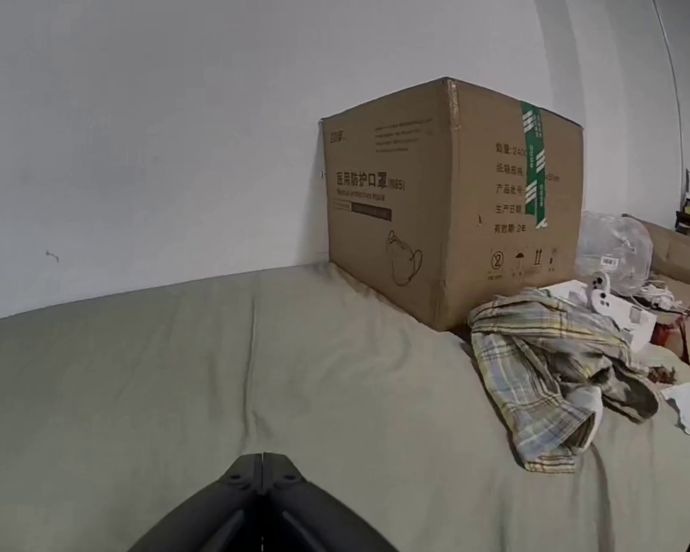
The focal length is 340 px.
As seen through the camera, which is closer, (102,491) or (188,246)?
(102,491)

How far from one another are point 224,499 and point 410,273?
71.7cm

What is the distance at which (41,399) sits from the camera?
1.216 feet

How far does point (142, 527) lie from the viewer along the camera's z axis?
0.719 feet

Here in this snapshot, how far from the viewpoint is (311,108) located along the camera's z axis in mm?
1045

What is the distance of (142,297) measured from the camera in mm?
844

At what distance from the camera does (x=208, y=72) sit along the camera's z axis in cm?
86.7

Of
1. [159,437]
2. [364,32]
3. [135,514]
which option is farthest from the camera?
[364,32]

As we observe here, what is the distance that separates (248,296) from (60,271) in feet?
2.074

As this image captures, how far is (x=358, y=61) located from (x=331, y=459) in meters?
1.203

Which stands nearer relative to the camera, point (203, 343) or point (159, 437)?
point (159, 437)

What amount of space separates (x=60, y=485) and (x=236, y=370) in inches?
12.75

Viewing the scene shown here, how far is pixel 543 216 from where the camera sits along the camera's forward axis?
0.744 metres

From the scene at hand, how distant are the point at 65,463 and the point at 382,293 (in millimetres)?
775

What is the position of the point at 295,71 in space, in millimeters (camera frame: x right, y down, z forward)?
(-125, -675, 983)

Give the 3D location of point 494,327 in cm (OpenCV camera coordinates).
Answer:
(27.3, 8.4, 57.9)

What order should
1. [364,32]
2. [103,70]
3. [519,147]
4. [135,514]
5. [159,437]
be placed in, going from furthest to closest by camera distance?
[364,32]
[103,70]
[519,147]
[159,437]
[135,514]

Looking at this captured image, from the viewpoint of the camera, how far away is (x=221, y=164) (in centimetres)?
96.6

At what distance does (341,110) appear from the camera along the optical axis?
109.1cm

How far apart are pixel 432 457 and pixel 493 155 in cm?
56.0

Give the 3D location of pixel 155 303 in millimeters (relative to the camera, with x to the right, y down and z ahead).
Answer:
(-499, 67, 793)

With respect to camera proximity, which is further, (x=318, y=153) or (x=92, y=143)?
(x=318, y=153)

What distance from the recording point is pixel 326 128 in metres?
1.054
